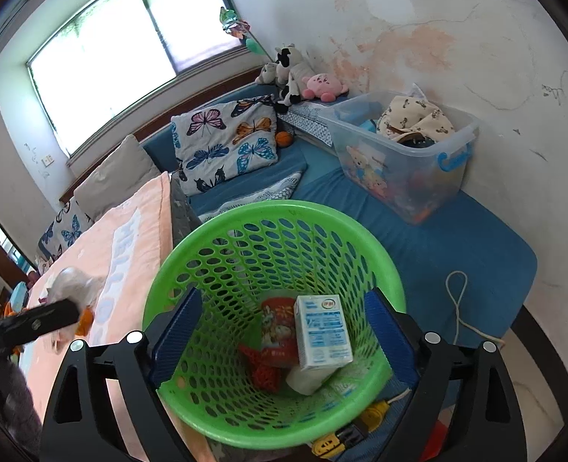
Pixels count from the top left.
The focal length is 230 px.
- hey which is further back, pixel 118,197 or pixel 210,94
- pixel 210,94
- hey which is further back, pixel 141,243 or pixel 169,72
- pixel 169,72
- hey which is further back, pixel 300,92 or pixel 171,198
- pixel 300,92
- Report the depth value at pixel 134,148.
- around 101.5 cm
- Measure pixel 171,198 to pixel 134,148, straight line.
- around 90.1 cm
